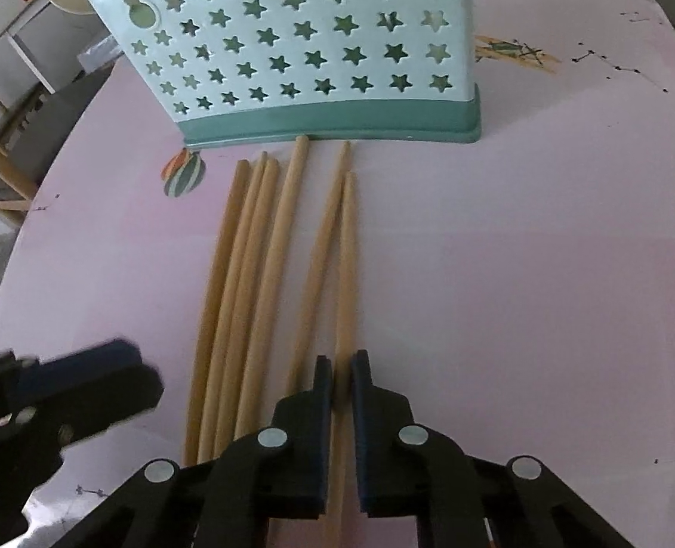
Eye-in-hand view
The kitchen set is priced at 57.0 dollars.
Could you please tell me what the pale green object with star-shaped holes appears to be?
It appears to be a plastic basket.
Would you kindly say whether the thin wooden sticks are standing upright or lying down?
Lying down
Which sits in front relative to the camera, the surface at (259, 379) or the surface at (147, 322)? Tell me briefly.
The surface at (259, 379), by the look of it.
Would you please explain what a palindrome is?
A palindrome is a word or phrase that reads the same forwards and backwards.
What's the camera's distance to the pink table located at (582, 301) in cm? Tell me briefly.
Looks like 12.1 centimeters.
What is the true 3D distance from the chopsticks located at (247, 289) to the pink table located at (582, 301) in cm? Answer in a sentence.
My estimate is 14.0 centimeters.
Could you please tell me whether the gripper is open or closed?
The gripper is nearly closed, with only a narrow gap between its fingers.
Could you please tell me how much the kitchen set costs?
57.0 dollars
